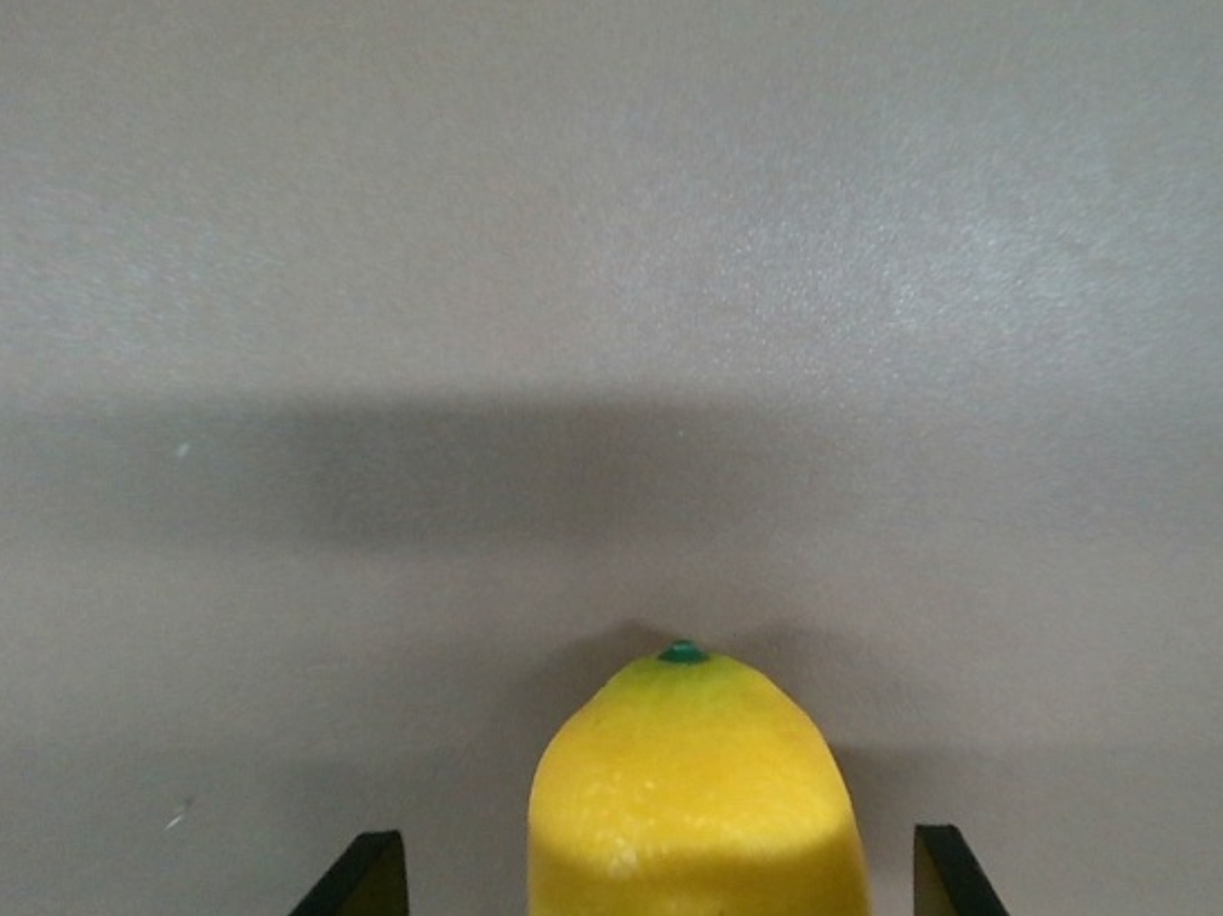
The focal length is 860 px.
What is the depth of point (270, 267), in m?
0.167
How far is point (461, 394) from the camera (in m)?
0.172
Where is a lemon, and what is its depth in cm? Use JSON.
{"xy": [699, 894], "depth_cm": 12.3}
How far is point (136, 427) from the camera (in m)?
0.173
